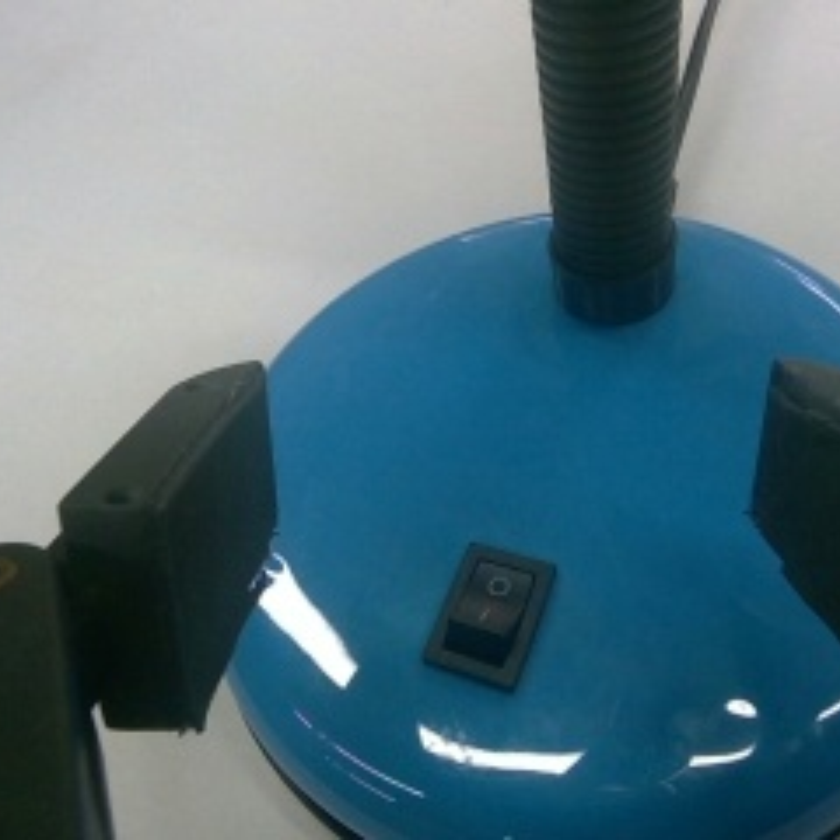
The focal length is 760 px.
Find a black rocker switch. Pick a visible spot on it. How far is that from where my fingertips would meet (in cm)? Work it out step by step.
Where the fingertips would meet: pixel (520, 478), depth ≈ 11.2 cm
Black rocker switch: pixel (502, 586), depth ≈ 11.9 cm
Ahead = object depth - fingertip depth = 11.9 - 11.2 = 0.7 cm
Right of the fingertips ≈ -0.2 cm
Down from the fingertips ≈ 1.7 cm
Straight-line distance = sqrt(ahead^2 + right^2 + down^2) = sqrt(0.7^2 + (-0.2)^2 + 1.7^2) = 1.8 cm
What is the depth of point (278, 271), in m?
0.213
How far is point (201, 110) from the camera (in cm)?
27.3
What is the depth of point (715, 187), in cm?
20.7
